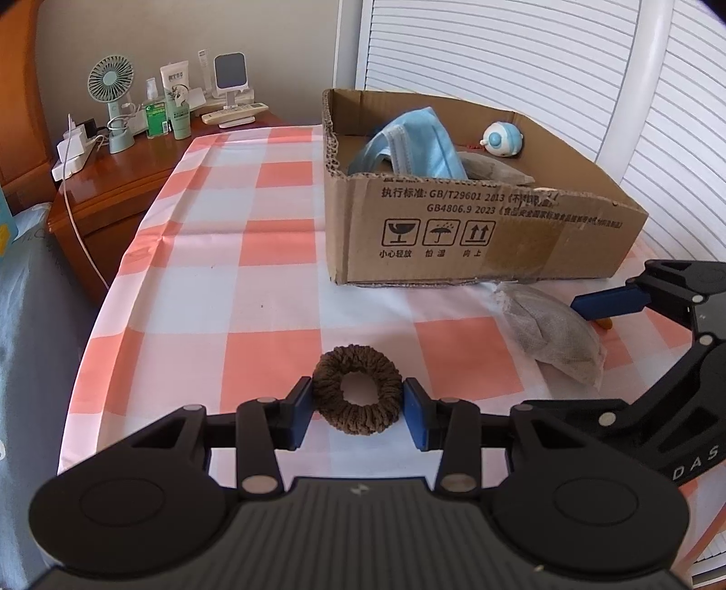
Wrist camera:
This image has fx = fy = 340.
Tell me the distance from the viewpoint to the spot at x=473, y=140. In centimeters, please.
I'd estimate 38.2 cm.
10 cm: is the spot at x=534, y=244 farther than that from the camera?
yes
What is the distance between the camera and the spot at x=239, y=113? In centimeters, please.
That's 56.3 cm.
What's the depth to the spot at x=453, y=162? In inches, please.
8.1 in, roughly.
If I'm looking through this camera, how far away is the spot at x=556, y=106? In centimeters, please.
Estimated at 43.0 cm.
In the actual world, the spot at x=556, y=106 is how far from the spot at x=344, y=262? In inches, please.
That's roughly 20.7 in.
